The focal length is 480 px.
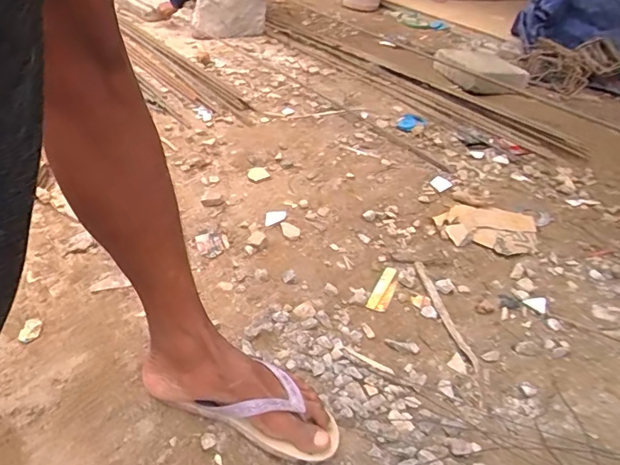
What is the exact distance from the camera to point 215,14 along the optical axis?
71.71 inches

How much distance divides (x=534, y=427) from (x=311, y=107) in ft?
3.417

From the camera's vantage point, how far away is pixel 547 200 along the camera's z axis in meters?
1.080

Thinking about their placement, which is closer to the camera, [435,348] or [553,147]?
[435,348]

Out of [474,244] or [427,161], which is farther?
[427,161]

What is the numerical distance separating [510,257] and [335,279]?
1.087ft

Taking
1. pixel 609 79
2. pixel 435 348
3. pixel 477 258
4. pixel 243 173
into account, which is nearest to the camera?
pixel 435 348

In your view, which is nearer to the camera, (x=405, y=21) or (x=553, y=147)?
(x=553, y=147)

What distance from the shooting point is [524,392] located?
68.4cm

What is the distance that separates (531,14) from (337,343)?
5.654 ft

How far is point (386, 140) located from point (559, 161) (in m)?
0.401

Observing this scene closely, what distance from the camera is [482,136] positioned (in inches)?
51.76

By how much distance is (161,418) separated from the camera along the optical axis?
0.583 meters

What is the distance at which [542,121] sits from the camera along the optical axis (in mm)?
1373

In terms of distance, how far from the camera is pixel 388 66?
1690mm

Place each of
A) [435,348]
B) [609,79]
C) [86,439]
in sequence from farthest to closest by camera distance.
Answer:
[609,79]
[435,348]
[86,439]

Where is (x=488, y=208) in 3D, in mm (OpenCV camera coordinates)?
(365, -49, 1029)

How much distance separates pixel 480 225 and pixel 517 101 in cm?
65.1

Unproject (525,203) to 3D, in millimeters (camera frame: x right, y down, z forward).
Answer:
(449, -61, 1053)

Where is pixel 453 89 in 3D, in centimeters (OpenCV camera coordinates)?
(44.1, -44.3, 153.2)

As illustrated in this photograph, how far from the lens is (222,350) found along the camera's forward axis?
574 millimetres

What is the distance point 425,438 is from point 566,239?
0.554 metres

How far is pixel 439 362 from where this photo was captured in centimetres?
71.6
